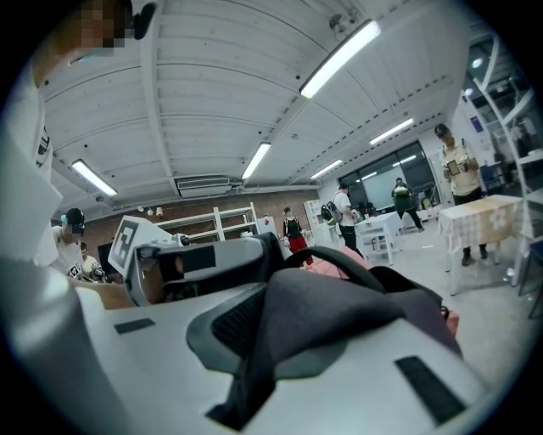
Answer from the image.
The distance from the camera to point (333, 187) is 499 cm.
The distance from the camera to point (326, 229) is 484 cm.
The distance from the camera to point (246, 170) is 267 cm.
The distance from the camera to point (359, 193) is 448 cm.
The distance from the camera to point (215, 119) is 155 cm.
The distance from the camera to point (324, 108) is 178 cm.
